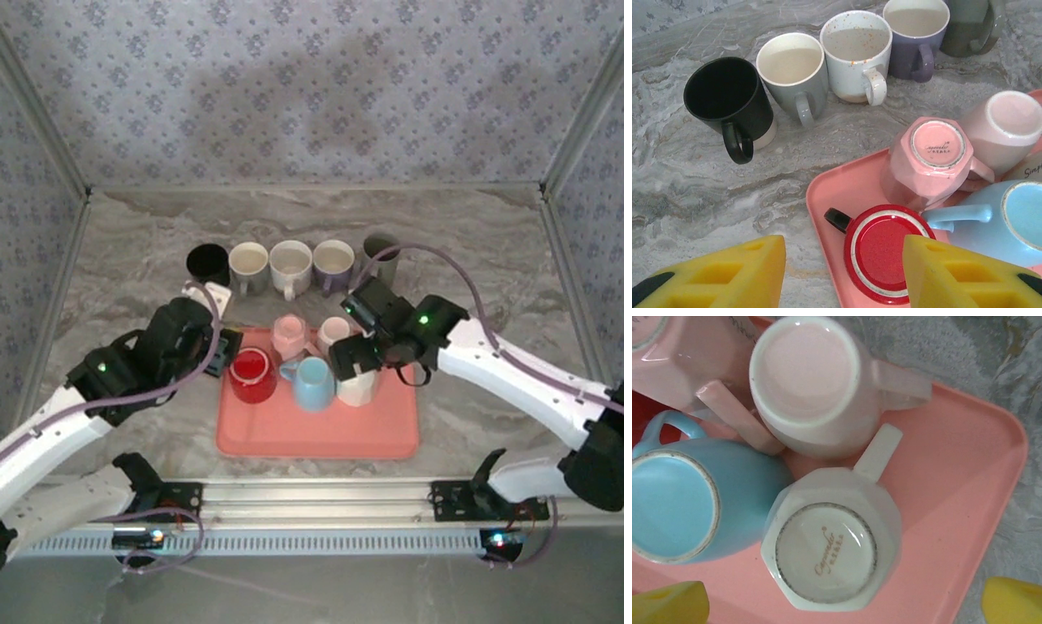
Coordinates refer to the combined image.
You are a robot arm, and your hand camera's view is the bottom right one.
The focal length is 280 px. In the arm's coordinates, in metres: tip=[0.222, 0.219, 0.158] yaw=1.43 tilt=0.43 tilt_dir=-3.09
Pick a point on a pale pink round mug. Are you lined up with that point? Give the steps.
Pale pink round mug: at (802, 375)
Spot straight below the gripper: (851, 564)
Offset right in the picture ≈ -0.021 m
Offset up in the picture ≈ 0.087 m
Picture right, in the arm's axes = (cos(yaw), sin(yaw)) = (cos(1.43), sin(1.43)) = (0.140, 0.990)
Picture up, in the arm's axes = (-sin(yaw), cos(yaw)) = (-0.990, 0.140)
Move = offset right × picture right + offset up × picture up = -0.021 × (0.140, 0.990) + 0.087 × (-0.990, 0.140) = (-0.089, -0.009) m
Goal = tip + move = (0.222, 0.219) + (-0.089, -0.009) = (0.133, 0.210) m
Distance to move = √((-0.089)² + (-0.009)²) = 0.089 m
Lined up (within 0.02 m)? 0.089 ≥ 0.02, so no
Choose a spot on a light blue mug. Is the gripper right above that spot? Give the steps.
Light blue mug: at (669, 507)
Spot straight below the gripper: (851, 564)
Offset right in the picture ≈ -0.091 m
Offset up in the picture ≈ 0.025 m
Picture right, in the arm's axes = (cos(yaw), sin(yaw)) = (cos(1.43), sin(1.43)) = (0.140, 0.990)
Picture up, in the arm's axes = (-sin(yaw), cos(yaw)) = (-0.990, 0.140)
Move = offset right × picture right + offset up × picture up = -0.091 × (0.140, 0.990) + 0.025 × (-0.990, 0.140) = (-0.037, -0.087) m
Goal = tip + move = (0.222, 0.219) + (-0.037, -0.087) = (0.185, 0.132) m
Distance to move = √((-0.037)² + (-0.087)²) = 0.095 m
Lined up (within 0.02 m)? 0.095 ≥ 0.02, so no
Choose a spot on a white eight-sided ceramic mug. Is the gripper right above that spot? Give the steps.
White eight-sided ceramic mug: at (831, 547)
Spot straight below the gripper: (851, 564)
Offset right in the picture ≈ -0.009 m
Offset up in the picture ≈ 0.007 m
Picture right, in the arm's axes = (cos(yaw), sin(yaw)) = (cos(1.43), sin(1.43)) = (0.140, 0.990)
Picture up, in the arm's axes = (-sin(yaw), cos(yaw)) = (-0.990, 0.140)
Move = offset right × picture right + offset up × picture up = -0.009 × (0.140, 0.990) + 0.007 × (-0.990, 0.140) = (-0.008, -0.008) m
Goal = tip + move = (0.222, 0.219) + (-0.008, -0.008) = (0.214, 0.211) m
Distance to move = √((-0.008)² + (-0.008)²) = 0.011 m
Lined up (within 0.02 m)? 0.011 < 0.02, so yes
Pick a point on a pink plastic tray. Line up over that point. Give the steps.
Pink plastic tray: at (970, 493)
Spot straight below the gripper: (851, 564)
Offset right in the picture ≈ 0.090 m
Offset up in the picture ≈ 0.026 m
Picture right, in the arm's axes = (cos(yaw), sin(yaw)) = (cos(1.43), sin(1.43)) = (0.140, 0.990)
Picture up, in the arm's axes = (-sin(yaw), cos(yaw)) = (-0.990, 0.140)
Move = offset right × picture right + offset up × picture up = 0.090 × (0.140, 0.990) + 0.026 × (-0.990, 0.140) = (-0.013, 0.093) m
Goal = tip + move = (0.222, 0.219) + (-0.013, 0.093) = (0.209, 0.312) m
Distance to move = √((-0.013)² + 0.093²) = 0.094 m
Lined up to begin with (within 0.02 m)? 0.094 ≥ 0.02, so no
